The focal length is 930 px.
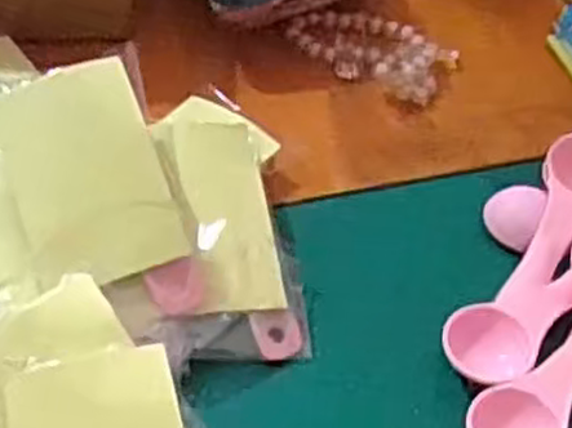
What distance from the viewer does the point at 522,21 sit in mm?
528

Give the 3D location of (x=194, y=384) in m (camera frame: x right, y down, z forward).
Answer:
(-0.037, 0.068, 0.366)

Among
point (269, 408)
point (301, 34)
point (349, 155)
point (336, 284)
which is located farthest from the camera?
point (301, 34)

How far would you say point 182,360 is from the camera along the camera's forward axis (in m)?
0.365

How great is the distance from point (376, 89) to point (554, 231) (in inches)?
4.91

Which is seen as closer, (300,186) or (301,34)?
(300,186)

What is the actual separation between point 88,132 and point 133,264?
58 mm

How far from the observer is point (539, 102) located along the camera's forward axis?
18.78 inches

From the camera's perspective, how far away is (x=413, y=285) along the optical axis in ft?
1.346

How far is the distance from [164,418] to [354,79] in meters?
0.236

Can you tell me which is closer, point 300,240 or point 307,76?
point 300,240

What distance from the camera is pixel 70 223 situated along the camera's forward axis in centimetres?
37.0

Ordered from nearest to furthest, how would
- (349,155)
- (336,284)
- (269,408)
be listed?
1. (269,408)
2. (336,284)
3. (349,155)

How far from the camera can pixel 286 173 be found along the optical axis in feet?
1.455

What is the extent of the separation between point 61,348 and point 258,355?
84 millimetres

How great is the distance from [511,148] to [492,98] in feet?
0.130

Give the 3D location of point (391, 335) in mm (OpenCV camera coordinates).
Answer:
(45, 52, 393)

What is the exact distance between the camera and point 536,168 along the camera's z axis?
0.441 metres

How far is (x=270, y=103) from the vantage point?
18.61 inches

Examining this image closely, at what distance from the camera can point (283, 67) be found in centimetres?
49.3

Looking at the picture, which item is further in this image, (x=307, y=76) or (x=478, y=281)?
(x=307, y=76)

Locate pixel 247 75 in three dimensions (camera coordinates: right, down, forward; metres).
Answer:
(-0.020, -0.072, 0.487)

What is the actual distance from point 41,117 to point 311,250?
0.132m
